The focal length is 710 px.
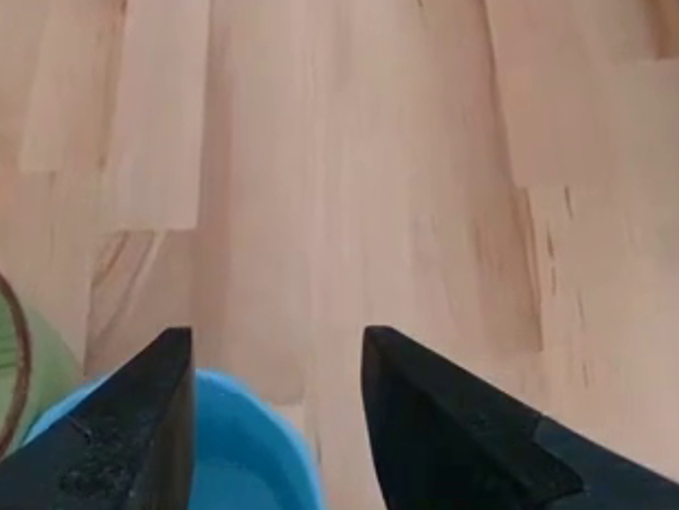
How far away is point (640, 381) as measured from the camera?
290mm

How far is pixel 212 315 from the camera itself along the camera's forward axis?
299mm

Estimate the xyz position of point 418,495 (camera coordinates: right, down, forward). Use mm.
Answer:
(9, 29, 88)

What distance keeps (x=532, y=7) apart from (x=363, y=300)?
17.4 centimetres

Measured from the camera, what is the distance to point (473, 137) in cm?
33.4

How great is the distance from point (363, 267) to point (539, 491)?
0.802 ft

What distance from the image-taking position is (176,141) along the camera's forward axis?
335mm

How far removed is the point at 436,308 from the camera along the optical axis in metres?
0.301

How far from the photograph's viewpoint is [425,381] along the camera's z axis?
88mm

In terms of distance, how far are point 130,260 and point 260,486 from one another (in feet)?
0.373

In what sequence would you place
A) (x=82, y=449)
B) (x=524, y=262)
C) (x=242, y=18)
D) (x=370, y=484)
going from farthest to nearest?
(x=242, y=18) → (x=524, y=262) → (x=370, y=484) → (x=82, y=449)

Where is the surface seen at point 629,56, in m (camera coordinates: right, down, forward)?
(0.132, -0.092, 0.351)

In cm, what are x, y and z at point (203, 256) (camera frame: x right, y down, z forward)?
(-6.1, 0.0, 31.0)

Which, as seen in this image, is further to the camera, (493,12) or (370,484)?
(493,12)

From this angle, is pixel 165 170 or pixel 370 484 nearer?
pixel 370 484

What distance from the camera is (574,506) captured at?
0.062 meters

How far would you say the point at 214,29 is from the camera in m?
0.362

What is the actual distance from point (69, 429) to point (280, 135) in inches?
10.91

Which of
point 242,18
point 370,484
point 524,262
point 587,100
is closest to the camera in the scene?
point 370,484

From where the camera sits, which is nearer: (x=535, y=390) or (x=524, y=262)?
(x=535, y=390)

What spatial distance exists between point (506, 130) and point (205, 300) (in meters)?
0.155

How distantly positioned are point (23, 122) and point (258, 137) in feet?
0.400

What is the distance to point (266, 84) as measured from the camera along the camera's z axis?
34.7 centimetres
